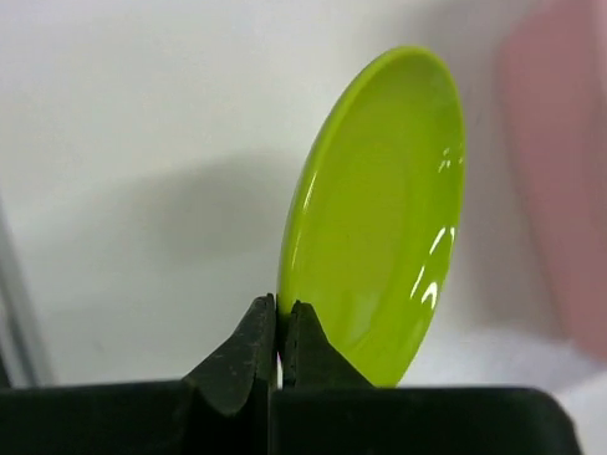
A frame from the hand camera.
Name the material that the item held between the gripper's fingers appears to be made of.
Shiny, smooth plastic
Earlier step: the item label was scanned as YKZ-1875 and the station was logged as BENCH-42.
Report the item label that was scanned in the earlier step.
The scanned item label was YKZ-1875.
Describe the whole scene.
A black gripper at the bottom of the view holds a shiny lime-green plate tilted up on its edge. Behind it is a blurry whitish surface, with a large pink object on the right. A blurry grey and dark strip runs along the left edge.
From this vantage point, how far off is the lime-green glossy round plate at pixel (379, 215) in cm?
20.5
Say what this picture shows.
A black gripper is holding a glossy lime-green plate by its edge above a pale, blurry surface.
